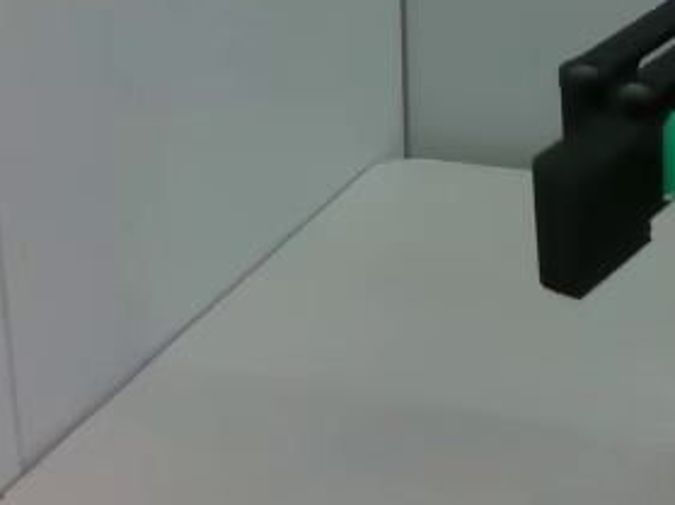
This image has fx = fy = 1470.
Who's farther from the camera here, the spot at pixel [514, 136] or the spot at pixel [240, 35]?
The spot at pixel [514, 136].
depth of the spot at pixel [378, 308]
68.4 cm.
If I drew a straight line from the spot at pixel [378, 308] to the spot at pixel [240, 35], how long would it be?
14.1 cm.
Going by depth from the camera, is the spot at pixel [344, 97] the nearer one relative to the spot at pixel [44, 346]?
Nope.
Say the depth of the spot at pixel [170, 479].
55.6 cm.
